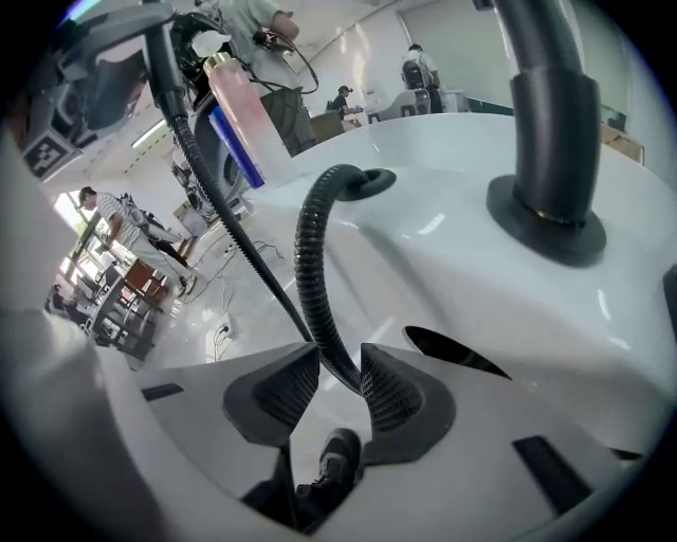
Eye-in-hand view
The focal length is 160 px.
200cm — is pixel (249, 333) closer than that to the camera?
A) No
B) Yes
B
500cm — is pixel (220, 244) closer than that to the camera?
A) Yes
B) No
A
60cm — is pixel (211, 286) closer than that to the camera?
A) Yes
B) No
B
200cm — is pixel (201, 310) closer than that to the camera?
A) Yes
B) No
A
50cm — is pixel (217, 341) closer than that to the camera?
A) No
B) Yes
A
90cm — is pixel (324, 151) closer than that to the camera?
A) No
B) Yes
B
